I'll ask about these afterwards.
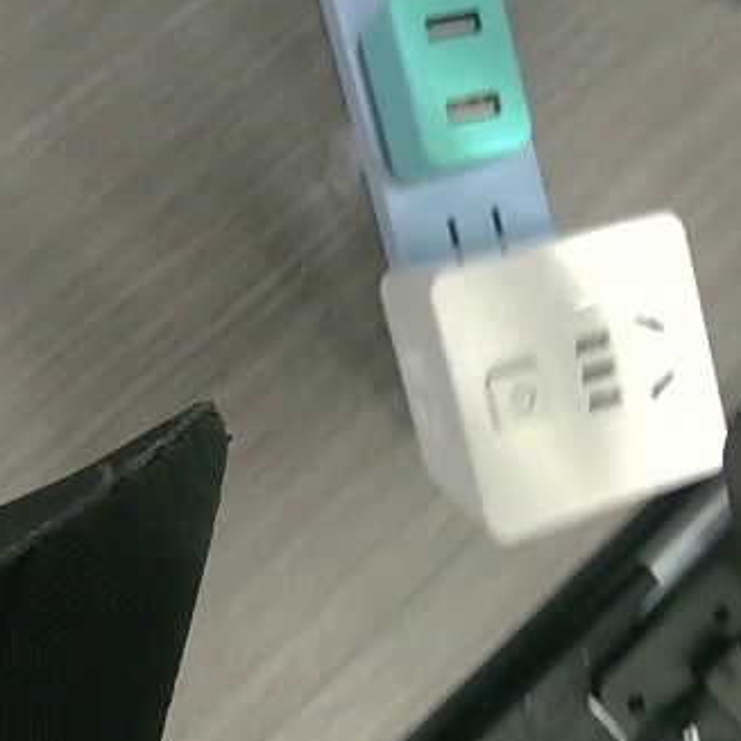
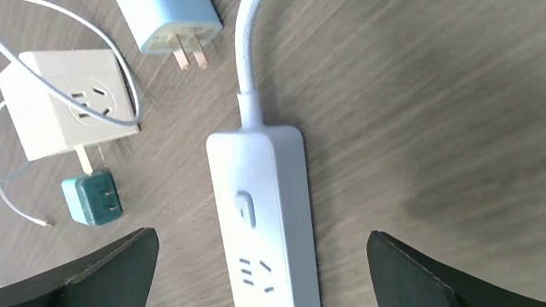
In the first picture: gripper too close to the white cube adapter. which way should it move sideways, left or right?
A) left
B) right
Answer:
A
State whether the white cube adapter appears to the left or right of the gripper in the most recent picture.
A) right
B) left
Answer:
B
